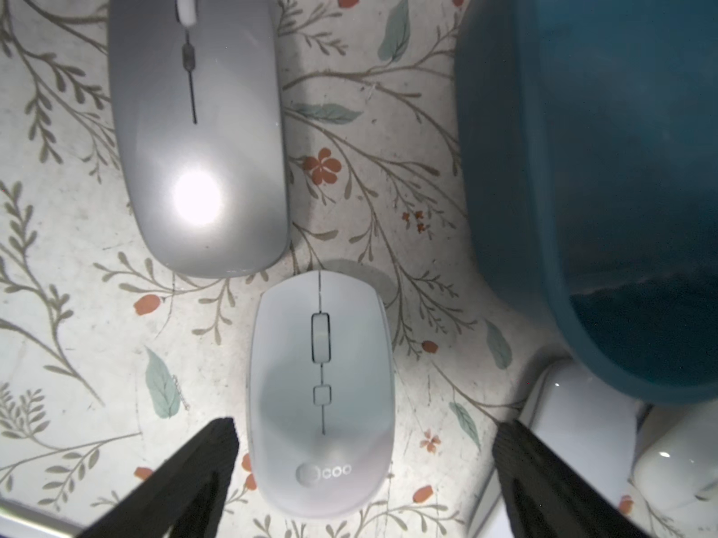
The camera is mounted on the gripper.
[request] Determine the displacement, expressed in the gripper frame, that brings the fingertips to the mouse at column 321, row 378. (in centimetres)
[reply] 1.9 centimeters to the left, then 0.7 centimeters up, then 1.6 centimeters forward
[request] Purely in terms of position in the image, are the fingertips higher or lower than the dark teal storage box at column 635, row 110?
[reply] lower
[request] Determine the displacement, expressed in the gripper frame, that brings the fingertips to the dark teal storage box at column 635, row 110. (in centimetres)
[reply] 12.6 centimeters to the right, then 8.5 centimeters up, then 10.0 centimeters forward
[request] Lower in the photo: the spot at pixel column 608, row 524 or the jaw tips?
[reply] the spot at pixel column 608, row 524
